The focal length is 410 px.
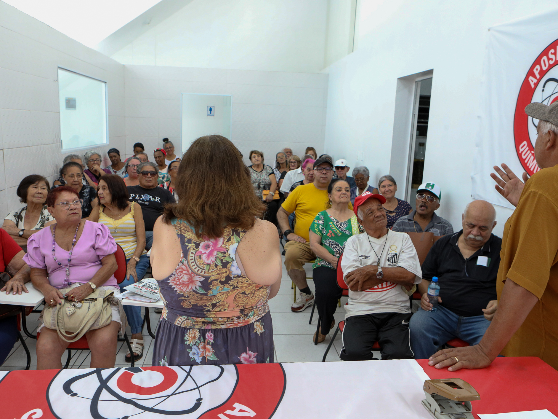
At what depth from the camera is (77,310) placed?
2.44 meters

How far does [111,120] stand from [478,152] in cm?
745

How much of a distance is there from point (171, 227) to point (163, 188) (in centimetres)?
319

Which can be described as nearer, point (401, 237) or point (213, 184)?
point (213, 184)

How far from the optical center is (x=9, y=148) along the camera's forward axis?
4.41m

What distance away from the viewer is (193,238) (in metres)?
1.45

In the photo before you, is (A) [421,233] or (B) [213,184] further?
(A) [421,233]

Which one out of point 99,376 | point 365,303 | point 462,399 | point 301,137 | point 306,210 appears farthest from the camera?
point 301,137

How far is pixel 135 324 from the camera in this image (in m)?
3.15

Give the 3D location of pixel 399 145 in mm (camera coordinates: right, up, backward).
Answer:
(1633, 866, -5464)

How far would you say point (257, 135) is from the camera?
10.1 metres

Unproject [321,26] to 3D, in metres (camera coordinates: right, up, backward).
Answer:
(1.12, 4.80, -10.67)

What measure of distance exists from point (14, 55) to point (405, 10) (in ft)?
15.1

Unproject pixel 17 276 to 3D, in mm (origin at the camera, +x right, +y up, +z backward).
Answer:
(-1667, -428, -2628)

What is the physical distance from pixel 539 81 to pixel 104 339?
319 centimetres

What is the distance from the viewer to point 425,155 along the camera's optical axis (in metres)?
4.77

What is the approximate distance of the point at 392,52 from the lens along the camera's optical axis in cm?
551

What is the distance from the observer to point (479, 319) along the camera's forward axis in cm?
251

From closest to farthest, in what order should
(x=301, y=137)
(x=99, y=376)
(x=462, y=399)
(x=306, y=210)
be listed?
(x=462, y=399) → (x=99, y=376) → (x=306, y=210) → (x=301, y=137)

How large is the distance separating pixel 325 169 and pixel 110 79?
20.3 ft

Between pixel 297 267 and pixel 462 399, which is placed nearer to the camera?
pixel 462 399

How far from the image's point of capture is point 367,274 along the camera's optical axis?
263 centimetres

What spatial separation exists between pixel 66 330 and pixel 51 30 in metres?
4.67
